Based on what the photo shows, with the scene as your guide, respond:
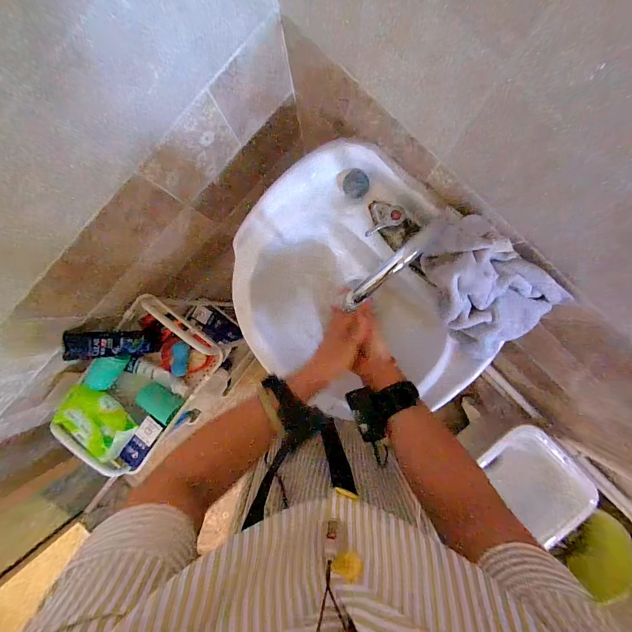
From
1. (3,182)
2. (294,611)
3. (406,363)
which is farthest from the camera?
(406,363)

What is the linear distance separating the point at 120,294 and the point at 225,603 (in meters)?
0.63

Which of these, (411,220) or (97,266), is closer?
(411,220)

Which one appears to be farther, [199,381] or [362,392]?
[199,381]

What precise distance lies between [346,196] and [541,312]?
352 millimetres

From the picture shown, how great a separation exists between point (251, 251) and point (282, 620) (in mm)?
484

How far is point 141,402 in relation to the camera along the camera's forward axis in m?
0.69

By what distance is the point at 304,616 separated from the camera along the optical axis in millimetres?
204

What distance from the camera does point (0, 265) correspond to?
1.285 feet

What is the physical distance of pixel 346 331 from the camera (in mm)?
447

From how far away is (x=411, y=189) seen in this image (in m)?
0.47

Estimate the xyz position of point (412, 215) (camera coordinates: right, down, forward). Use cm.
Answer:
(15.6, -16.3, 47.9)

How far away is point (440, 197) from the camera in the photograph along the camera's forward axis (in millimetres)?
446

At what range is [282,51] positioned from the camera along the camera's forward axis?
479 mm

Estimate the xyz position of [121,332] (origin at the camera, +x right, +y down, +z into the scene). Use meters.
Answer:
(-0.448, 0.038, 0.681)

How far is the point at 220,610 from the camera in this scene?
7.54 inches

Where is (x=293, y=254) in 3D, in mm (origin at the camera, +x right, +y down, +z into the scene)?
(-43, -118, 568)

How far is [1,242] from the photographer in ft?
1.23

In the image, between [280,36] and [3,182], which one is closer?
[3,182]

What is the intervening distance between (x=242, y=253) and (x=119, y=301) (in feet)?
1.08

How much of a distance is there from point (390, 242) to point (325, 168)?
0.17 metres

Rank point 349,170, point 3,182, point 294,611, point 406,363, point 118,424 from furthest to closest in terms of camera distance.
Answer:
point 118,424, point 406,363, point 349,170, point 3,182, point 294,611

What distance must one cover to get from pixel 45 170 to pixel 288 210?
1.073 ft
